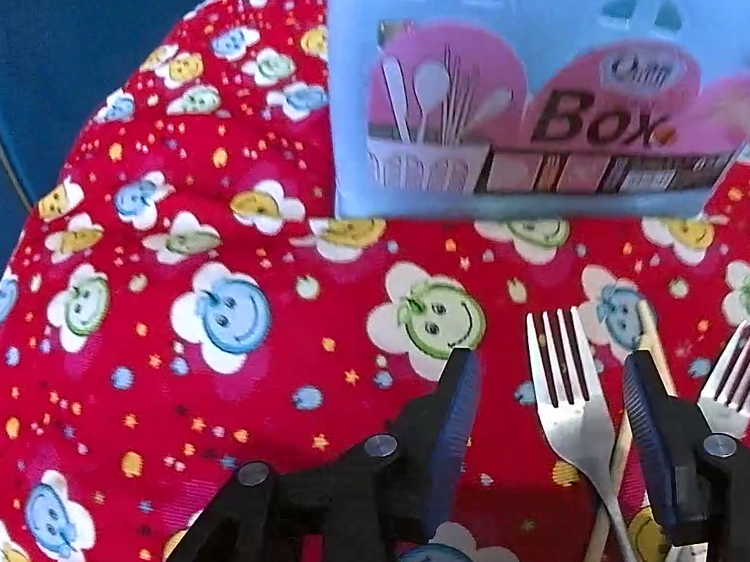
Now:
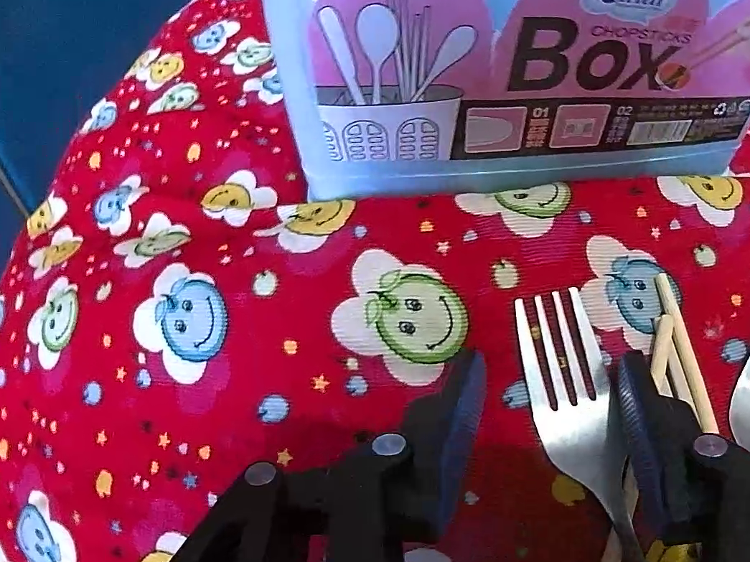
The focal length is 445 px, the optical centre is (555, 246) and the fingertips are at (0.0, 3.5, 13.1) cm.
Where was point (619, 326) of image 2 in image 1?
[607, 342]
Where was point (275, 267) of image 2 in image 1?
[316, 273]
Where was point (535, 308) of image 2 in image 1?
[542, 321]
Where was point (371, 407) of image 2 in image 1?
[396, 398]
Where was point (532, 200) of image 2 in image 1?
[538, 232]
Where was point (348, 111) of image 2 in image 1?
[394, 146]
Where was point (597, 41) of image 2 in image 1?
[607, 109]
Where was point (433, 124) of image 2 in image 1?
[464, 163]
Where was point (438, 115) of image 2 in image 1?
[470, 157]
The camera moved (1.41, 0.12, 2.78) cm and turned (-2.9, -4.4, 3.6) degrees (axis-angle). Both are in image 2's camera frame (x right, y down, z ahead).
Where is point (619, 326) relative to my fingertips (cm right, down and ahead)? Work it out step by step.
Match in image 1: (607, 342)
Lens distortion: small
Without the rotation = (607, 342) rotated by (2.9, 4.4, -3.6) degrees = (647, 315)
Parallax in x = 647 - 619 = 28 px
Pixels from centre = 647 - 555 = 92 px
Depth = (focal length * move right - pixels from centre * move ahead) / parallax = (445 * 1.41 - 92 * 2.78) / 28 = (627.45 - 255.76) / 28 = 371.69 / 28 = 13.3 cm
Right of the camera = (x - centre x) * depth / focal length = (619 - 555) * 13.3 / 445 = 1.9 cm
Down from the camera = (y - centre y) * depth / focal length = (326 - 246) * 13.3 / 445 = 2.4 cm
Offset = (right, down, depth) - fingertips = (1.9, 2.4, 13.3) - (0.0, 3.5, 13.1) = (1.9, -1.1, 0.2) cm
Is that point where the fingertips would close? yes
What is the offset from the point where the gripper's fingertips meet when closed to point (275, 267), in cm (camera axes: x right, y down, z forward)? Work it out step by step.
Match in image 1: (316, 273)
Lens distortion: too large to triangulate
Depth by eye ≈ 11.4 cm
Right of the camera ≈ -8.4 cm
Down from the camera ≈ 0.6 cm
Offset = (right, down, depth) - fingertips = (-8.4, 0.6, 11.4) - (0.0, 3.5, 13.1) = (-8.4, -2.9, -1.7) cm
Is that point where the fingertips would close? no
